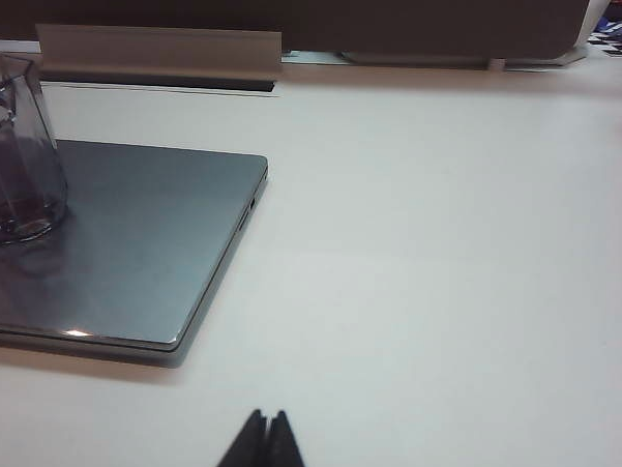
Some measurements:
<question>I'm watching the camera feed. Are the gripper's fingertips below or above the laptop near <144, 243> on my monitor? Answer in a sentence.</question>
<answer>In the photo, the gripper's fingertips are below the laptop near <144, 243>.</answer>
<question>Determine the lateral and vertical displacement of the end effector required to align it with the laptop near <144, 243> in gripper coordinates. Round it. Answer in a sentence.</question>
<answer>The gripper should go 11 cm left and 8 cm down.</answer>
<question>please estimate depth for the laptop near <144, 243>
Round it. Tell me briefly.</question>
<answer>Close to 32 cm.</answer>
